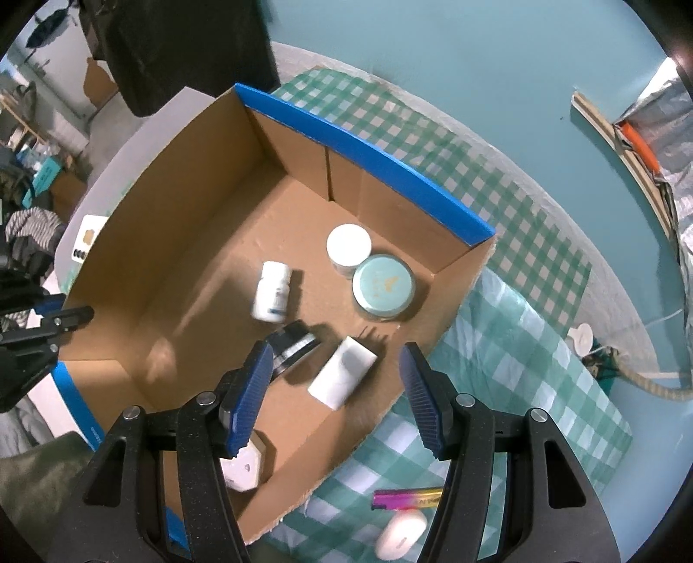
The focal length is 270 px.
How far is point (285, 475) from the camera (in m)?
0.165
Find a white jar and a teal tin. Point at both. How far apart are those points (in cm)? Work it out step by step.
White jar: pixel (349, 249), depth ≈ 18.6 cm
Teal tin: pixel (383, 286), depth ≈ 17.3 cm
Offset in the image plane ≈ 3.4 cm
Depth offset = 18.6 − 17.3 = 1.3 cm
Distance = √(offset in the image plane² + depth offset²) = √(3.4² + 1.3²) = 3.6 cm
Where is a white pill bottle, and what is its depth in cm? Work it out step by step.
Location: (273, 292)
Opposite edges: (267, 322), (279, 262)
Span in the image = √((279 − 267)² + (322 − 262)²) = 61 px
Real span ≈ 5.1 cm
Depth = focal length × real span ÷ span in the image = 270 × 5.1 ÷ 61 = 22.6 cm
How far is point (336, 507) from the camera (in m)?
0.194
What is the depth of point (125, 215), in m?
0.156
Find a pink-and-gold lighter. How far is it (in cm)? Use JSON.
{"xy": [407, 498], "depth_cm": 18.4}
